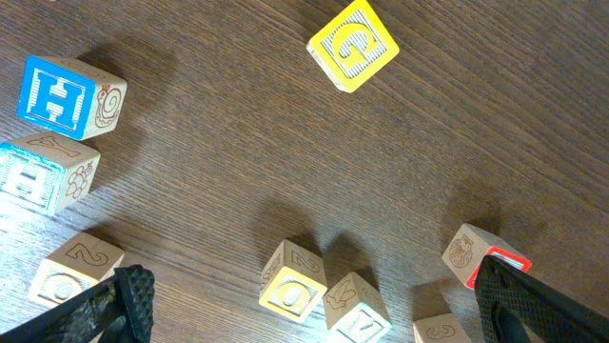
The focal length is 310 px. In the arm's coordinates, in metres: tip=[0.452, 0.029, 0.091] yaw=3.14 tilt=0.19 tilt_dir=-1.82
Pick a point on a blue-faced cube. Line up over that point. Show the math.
Blue-faced cube: at (48, 163)
Going straight down, the gripper lands at: (296, 183)
Offset right in the image ~ -0.122 m
Offset up in the image ~ 0.021 m
Image right, in the arm's axes = (cos(yaw), sin(yaw)) = (cos(3.14), sin(3.14)) = (-1.000, 0.002)
Image up, in the arm's axes = (-sin(yaw), cos(yaw)) = (-0.002, -1.000)
Move = offset right * image right + offset up * image up = -0.122 * (-1.000, 0.002) + 0.021 * (-0.002, -1.000) = (0.122, -0.021) m
Target = tip + move = (0.452, 0.029) + (0.122, -0.021) = (0.574, 0.008) m
Length of the move = sqrt(0.122**2 + (-0.021)**2) = 0.124 m
Lined up before moving (within 0.02 m)? 0.124 >= 0.02, so no
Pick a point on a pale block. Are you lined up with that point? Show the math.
Pale block: at (81, 263)
Going straight down, the gripper lands at: (296, 183)
Offset right in the image ~ -0.122 m
Offset up in the image ~ -0.040 m
Image right, in the arm's axes = (cos(yaw), sin(yaw)) = (cos(3.14), sin(3.14)) = (-1.000, 0.002)
Image up, in the arm's axes = (-sin(yaw), cos(yaw)) = (-0.002, -1.000)
Move = offset right * image right + offset up * image up = -0.122 * (-1.000, 0.002) + (-0.040) * (-0.002, -1.000) = (0.122, 0.040) m
Target = tip + move = (0.452, 0.029) + (0.122, 0.040) = (0.574, 0.069) m
Length of the move = sqrt(0.122**2 + 0.040**2) = 0.128 m
Lined up (within 0.02 m)? 0.128 >= 0.02, so no
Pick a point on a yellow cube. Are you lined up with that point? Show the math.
Yellow cube: at (352, 48)
Going straight down, the gripper lands at: (296, 183)
Offset right in the image ~ 0.025 m
Offset up in the image ~ 0.074 m
Image right, in the arm's axes = (cos(yaw), sin(yaw)) = (cos(3.14), sin(3.14)) = (-1.000, 0.002)
Image up, in the arm's axes = (-sin(yaw), cos(yaw)) = (-0.002, -1.000)
Move = offset right * image right + offset up * image up = 0.025 * (-1.000, 0.002) + 0.074 * (-0.002, -1.000) = (-0.025, -0.074) m
Target = tip + move = (0.452, 0.029) + (-0.025, -0.074) = (0.427, -0.045) m
Length of the move = sqrt((-0.025)**2 + (-0.074)**2) = 0.078 m
Lined up (within 0.02 m)? 0.078 >= 0.02, so no
